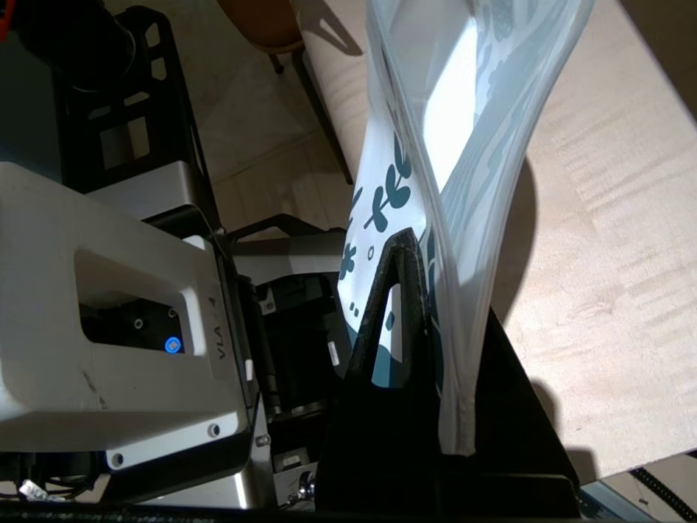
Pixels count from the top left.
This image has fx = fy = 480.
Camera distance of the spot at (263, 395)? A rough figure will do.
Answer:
52 cm
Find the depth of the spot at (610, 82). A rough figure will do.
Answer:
30 cm
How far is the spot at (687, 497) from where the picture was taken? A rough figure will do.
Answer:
84 cm
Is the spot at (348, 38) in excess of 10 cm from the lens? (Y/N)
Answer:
Y
